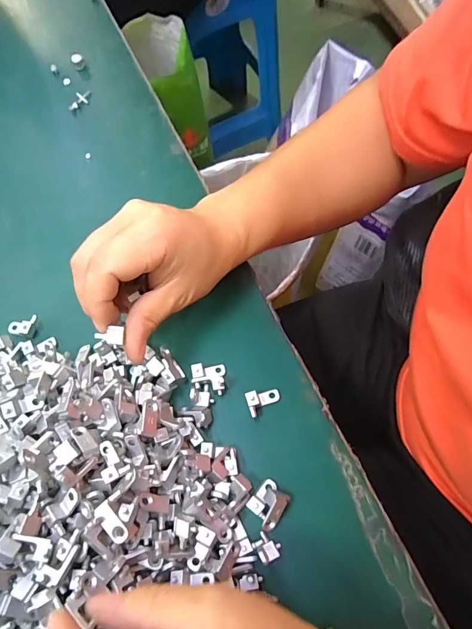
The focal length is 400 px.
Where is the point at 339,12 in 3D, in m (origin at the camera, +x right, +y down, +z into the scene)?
(0.333, -0.969, 1.551)

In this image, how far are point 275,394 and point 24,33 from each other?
477 mm

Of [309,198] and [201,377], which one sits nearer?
[201,377]

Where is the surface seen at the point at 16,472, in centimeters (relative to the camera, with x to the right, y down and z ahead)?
(-12.9, 9.5, 21.0)

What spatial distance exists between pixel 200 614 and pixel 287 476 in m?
0.117

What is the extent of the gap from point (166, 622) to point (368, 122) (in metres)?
0.332

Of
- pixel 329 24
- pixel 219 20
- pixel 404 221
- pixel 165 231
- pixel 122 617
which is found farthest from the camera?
pixel 329 24

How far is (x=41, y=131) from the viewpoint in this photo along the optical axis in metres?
0.398

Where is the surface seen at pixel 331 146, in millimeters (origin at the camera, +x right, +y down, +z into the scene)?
(65, -111, 311)

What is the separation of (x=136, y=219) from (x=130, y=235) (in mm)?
13

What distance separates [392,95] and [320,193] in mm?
74

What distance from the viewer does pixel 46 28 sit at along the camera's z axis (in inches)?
18.25

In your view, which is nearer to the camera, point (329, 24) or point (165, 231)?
point (165, 231)

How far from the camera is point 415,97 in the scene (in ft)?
0.917

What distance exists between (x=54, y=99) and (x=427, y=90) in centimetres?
34.0

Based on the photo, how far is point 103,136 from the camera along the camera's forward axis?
0.398 metres

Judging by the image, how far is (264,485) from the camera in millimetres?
244

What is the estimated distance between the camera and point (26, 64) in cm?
45.0

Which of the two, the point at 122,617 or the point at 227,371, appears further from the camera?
the point at 227,371

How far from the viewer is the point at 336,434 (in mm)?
262

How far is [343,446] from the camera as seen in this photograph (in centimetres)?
25.7

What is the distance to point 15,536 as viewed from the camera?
181 millimetres

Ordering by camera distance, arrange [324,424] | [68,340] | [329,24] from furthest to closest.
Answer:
[329,24]
[68,340]
[324,424]
